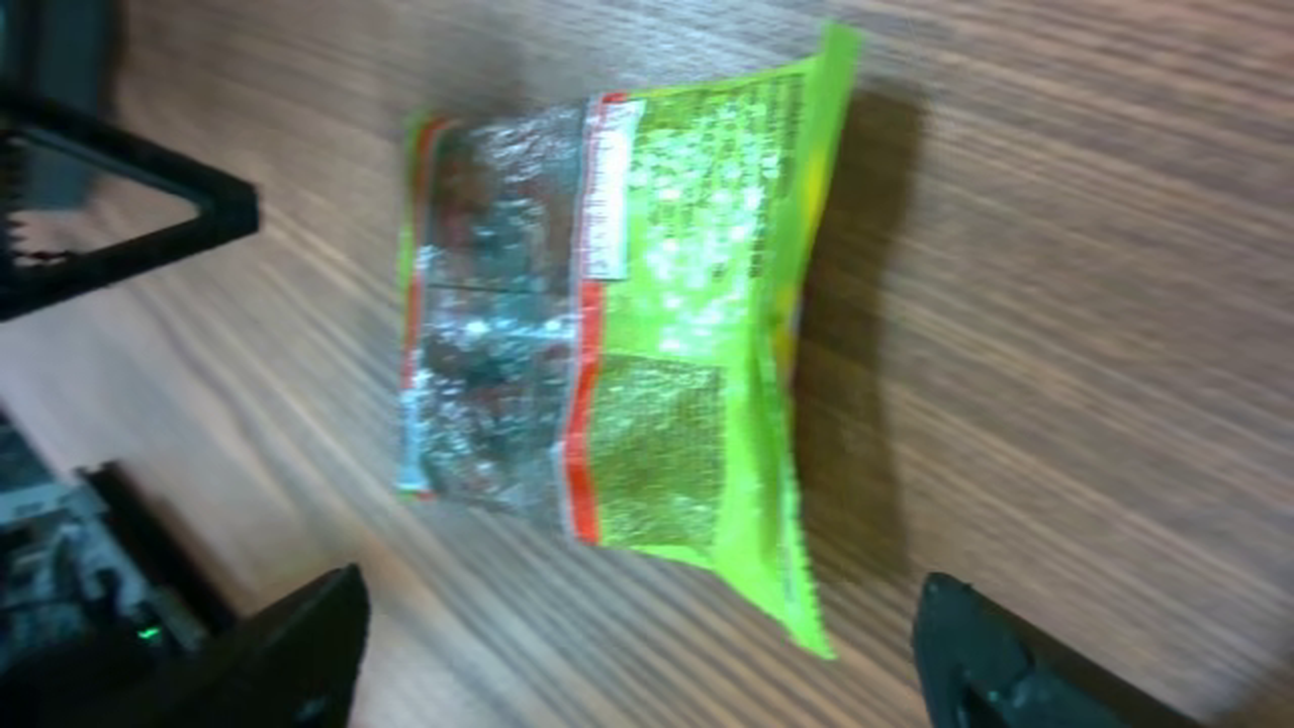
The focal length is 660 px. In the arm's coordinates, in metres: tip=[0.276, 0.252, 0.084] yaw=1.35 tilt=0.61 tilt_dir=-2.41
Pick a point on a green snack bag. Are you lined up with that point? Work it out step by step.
Green snack bag: at (613, 215)
Going straight down, the gripper lands at: (789, 484)
Offset right in the image ≈ -0.050 m
Offset up in the image ≈ 0.066 m
Image right, in the arm's axes = (cos(yaw), sin(yaw)) = (cos(1.35), sin(1.35)) = (0.219, 0.976)
Image up, in the arm's axes = (-sin(yaw), cos(yaw)) = (-0.976, 0.219)
Move = offset right × image right + offset up × image up = -0.050 × (0.219, 0.976) + 0.066 × (-0.976, 0.219) = (-0.075, -0.034) m
Target = tip + move = (0.276, 0.252) + (-0.075, -0.034) = (0.201, 0.218) m
Length of the move = √((-0.075)² + (-0.034)²) = 0.082 m
Lined up (within 0.02 m)? 0.082 ≥ 0.02, so no
